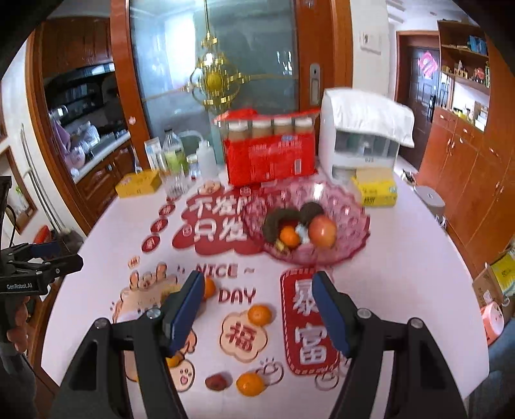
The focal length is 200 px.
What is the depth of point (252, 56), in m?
0.482
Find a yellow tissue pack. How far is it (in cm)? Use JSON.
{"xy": [374, 190], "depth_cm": 46.8}
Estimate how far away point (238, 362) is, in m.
0.250
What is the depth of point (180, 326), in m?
0.071
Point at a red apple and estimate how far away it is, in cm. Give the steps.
Location: (322, 230)
Endpoints: (310, 222), (335, 242)
Size in pixels = sqrt((335 - 310)**2 + (242 - 222)**2) = 32 px
Real size ~ 6.4 cm
Depth = focal length * real size / size in pixels = 200 * 6.4 / 32 = 40.0 cm
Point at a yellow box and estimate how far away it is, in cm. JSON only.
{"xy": [138, 183], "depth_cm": 59.7}
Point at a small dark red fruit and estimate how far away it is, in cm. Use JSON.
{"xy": [216, 381], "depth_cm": 20.8}
